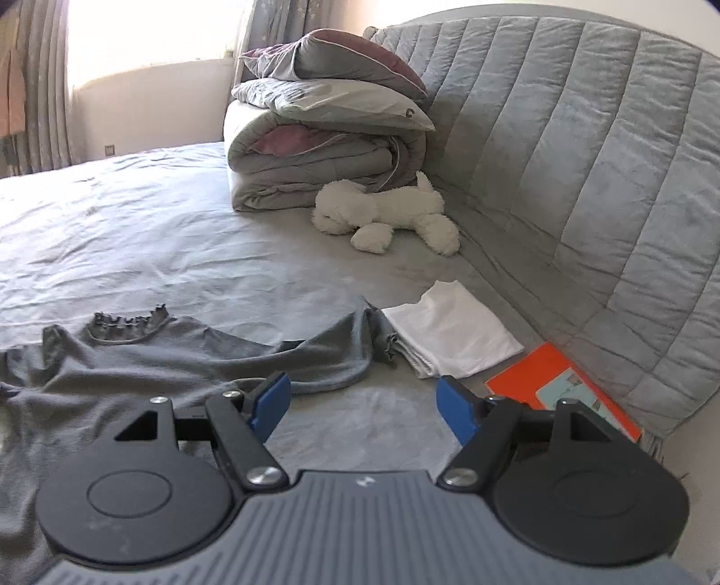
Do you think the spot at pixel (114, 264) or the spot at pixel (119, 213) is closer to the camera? the spot at pixel (114, 264)
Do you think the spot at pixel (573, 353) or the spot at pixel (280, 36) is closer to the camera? the spot at pixel (573, 353)
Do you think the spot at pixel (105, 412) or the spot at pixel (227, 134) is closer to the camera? the spot at pixel (105, 412)
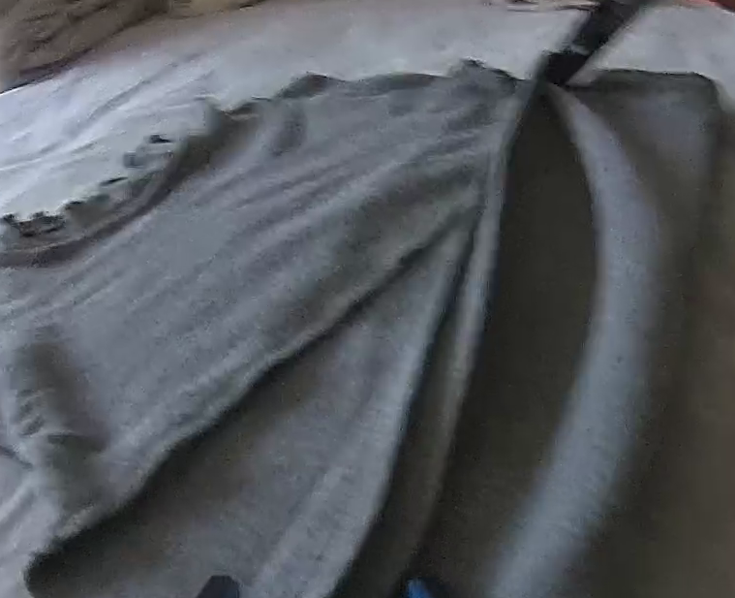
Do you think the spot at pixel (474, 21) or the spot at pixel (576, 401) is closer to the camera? the spot at pixel (576, 401)
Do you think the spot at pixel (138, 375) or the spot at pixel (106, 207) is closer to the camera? the spot at pixel (138, 375)
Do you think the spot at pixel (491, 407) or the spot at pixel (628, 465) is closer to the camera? the spot at pixel (628, 465)
